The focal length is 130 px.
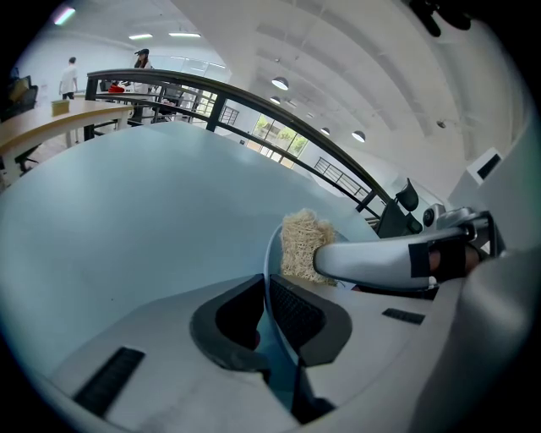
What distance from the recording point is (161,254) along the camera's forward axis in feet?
0.305

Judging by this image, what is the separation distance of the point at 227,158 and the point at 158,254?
12.61 inches

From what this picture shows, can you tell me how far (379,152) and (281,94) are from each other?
4.814 metres

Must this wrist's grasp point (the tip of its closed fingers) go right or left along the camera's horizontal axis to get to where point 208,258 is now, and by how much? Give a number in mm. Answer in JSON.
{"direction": "left", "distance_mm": 70}

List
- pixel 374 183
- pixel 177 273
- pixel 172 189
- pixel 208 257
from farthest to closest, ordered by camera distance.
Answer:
pixel 374 183, pixel 172 189, pixel 208 257, pixel 177 273

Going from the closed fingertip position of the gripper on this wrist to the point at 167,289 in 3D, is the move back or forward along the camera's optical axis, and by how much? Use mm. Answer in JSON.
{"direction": "back", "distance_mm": 34}

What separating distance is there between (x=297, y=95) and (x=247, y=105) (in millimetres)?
6035

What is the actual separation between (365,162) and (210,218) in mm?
5866

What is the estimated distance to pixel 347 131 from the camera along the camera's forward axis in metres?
4.916

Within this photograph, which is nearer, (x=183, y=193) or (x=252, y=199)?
(x=183, y=193)

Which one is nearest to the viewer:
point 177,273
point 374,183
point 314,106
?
point 177,273

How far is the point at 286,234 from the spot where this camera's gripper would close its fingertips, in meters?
0.032

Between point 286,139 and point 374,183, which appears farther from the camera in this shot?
point 286,139

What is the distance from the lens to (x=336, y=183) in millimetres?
946

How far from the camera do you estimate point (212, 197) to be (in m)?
0.189

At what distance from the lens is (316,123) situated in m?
5.360

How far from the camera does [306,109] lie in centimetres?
492.2

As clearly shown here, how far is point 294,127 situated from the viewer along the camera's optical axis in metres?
0.689

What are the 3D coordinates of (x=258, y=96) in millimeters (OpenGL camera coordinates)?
(-62, 653, -583)

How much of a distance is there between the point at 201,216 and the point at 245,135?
76.4cm

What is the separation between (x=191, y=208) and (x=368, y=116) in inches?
242.26

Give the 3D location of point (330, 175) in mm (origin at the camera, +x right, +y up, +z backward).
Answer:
(2828, 1612, -5430)

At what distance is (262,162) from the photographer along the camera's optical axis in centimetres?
48.3

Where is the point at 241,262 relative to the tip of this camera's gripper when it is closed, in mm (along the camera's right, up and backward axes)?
(-39, -4, -22)

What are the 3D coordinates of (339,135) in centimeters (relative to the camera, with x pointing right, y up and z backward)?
(354.6, 376.0, -536.8)

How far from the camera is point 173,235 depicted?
113mm

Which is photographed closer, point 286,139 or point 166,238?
point 166,238
